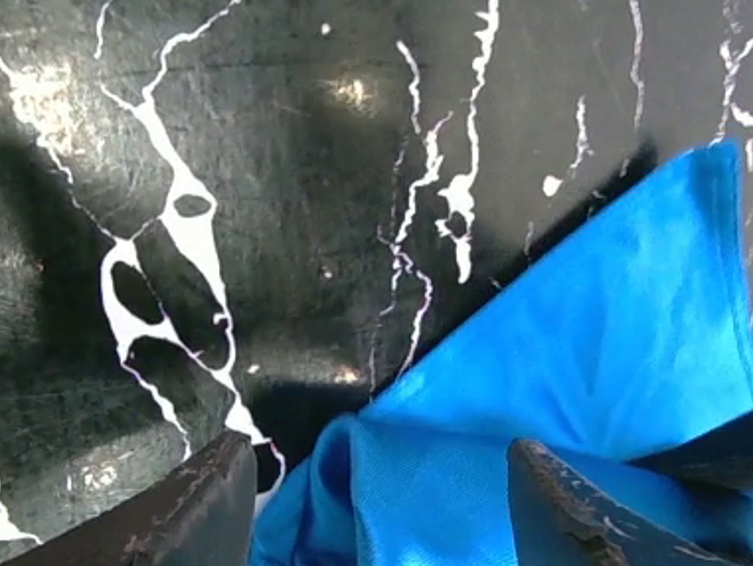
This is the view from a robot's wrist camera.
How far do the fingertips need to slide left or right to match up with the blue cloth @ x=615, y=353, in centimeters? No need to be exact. Right by 7cm
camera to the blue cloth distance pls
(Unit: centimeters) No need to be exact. 23cm
